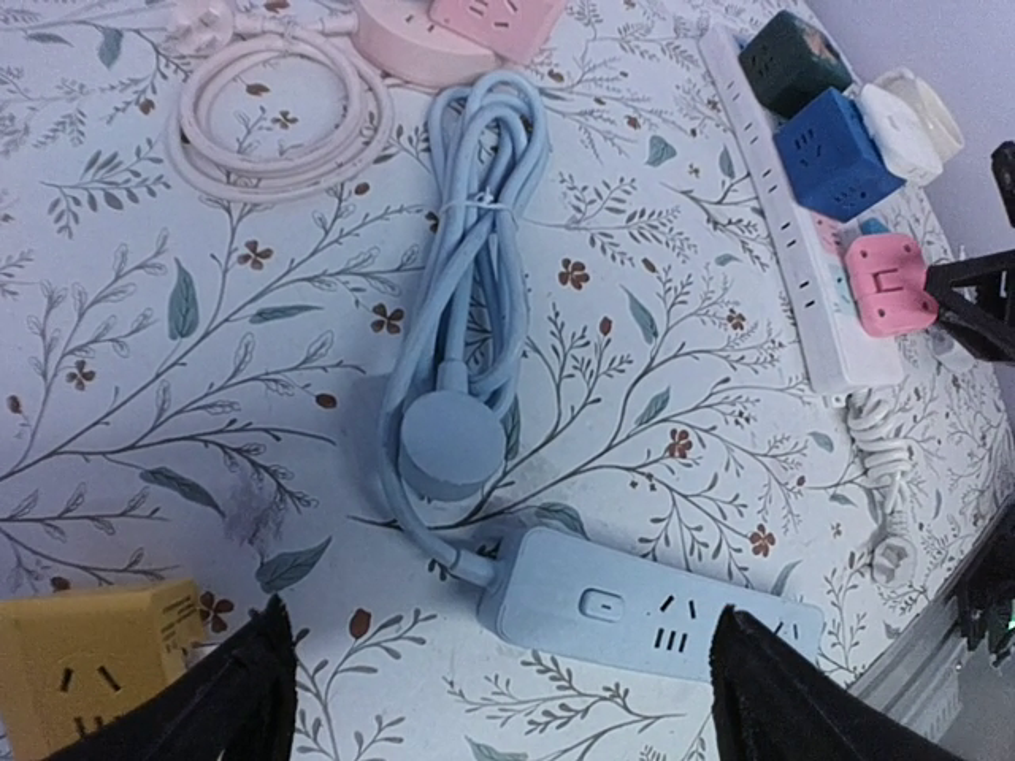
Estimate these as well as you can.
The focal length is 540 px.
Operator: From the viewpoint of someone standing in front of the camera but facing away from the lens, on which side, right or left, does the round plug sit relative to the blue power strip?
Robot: Left
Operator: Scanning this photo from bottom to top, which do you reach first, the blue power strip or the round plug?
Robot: The blue power strip
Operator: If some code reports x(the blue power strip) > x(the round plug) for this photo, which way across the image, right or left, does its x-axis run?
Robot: Right
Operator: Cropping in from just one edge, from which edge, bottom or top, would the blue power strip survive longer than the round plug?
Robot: Top
